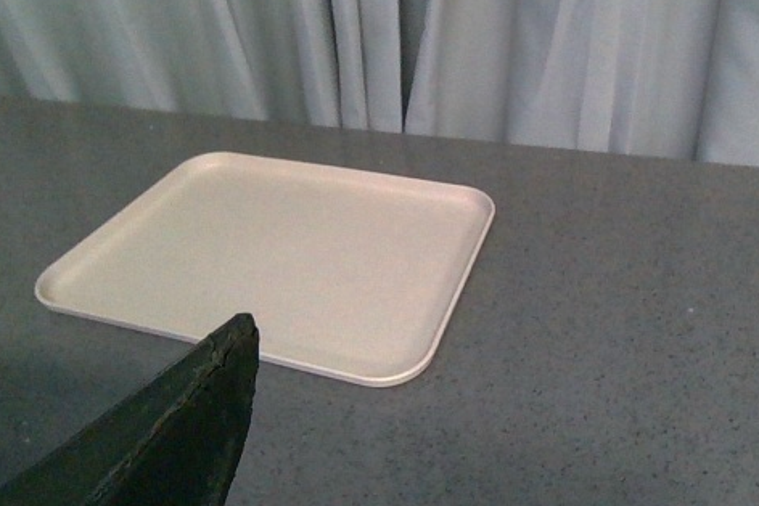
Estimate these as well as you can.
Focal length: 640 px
How far the fingers are from the plate at pixel [280, 257]?
17.2 inches
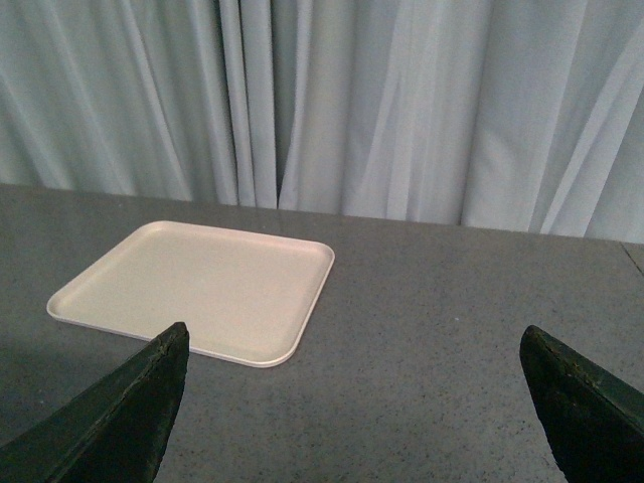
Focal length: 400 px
How far the fingers are from the whole plate at pixel [201, 286]?
17.3 inches
